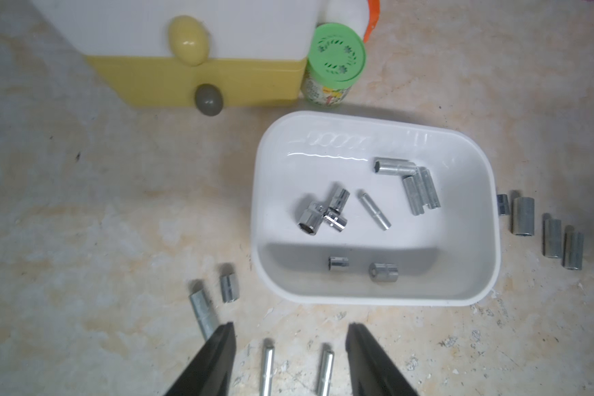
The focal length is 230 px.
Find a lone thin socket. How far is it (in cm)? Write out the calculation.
Position in the image: (374, 210)
Edges: (359, 191), (388, 228)
Size in the image = √((388 − 359)² + (228 − 191)²) = 47 px
True size ≈ 5.4 cm
Distance = focal length × true size ÷ size in the image = 230 × 5.4 ÷ 47 = 26.4 cm
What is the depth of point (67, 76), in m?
0.26
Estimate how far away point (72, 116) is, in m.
0.25
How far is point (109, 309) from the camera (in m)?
0.23
